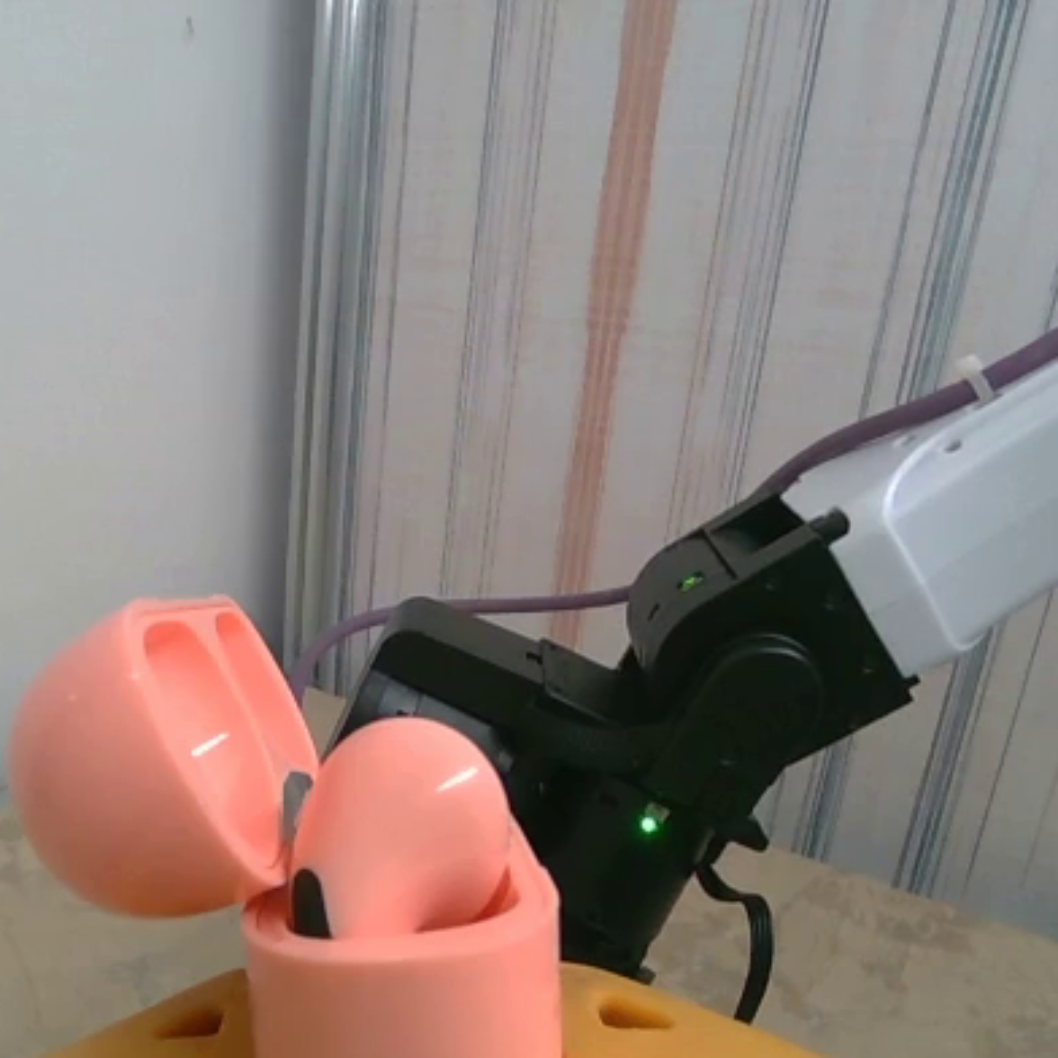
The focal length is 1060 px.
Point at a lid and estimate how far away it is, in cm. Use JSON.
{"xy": [157, 738], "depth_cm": 6.4}
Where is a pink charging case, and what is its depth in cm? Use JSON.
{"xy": [408, 1032], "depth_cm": 6.1}
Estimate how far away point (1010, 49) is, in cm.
62.6
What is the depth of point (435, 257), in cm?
86.1
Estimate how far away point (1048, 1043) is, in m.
0.561
